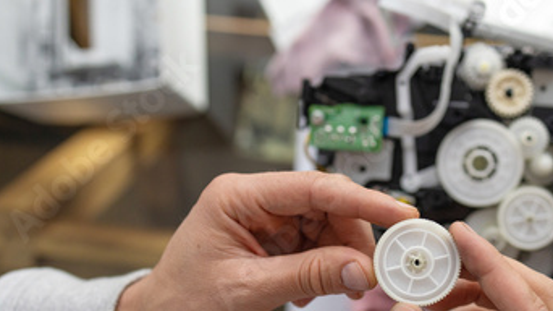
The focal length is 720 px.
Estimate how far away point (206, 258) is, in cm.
46.5
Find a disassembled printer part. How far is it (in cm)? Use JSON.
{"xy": [455, 138], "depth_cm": 54.9}
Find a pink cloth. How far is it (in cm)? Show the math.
Position in the image: (340, 42)
Endpoints: (269, 75), (401, 17)
Apparent size = sqrt((401 - 269)**2 + (75 - 17)**2) = 144 px
Physical size ~ 14.3 cm
Distance = focal length * physical size / apparent size = 720 * 14.3 / 144 = 71.5 cm
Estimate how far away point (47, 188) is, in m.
0.83
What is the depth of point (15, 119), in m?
0.82
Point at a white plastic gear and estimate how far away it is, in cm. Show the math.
Position in the image: (479, 162)
Endpoints: (445, 190), (513, 136)
Apparent size = sqrt((513 - 445)**2 + (190 - 136)**2) = 87 px
Physical size ~ 6.6 cm
Distance = focal length * physical size / apparent size = 720 * 6.6 / 87 = 54.6 cm
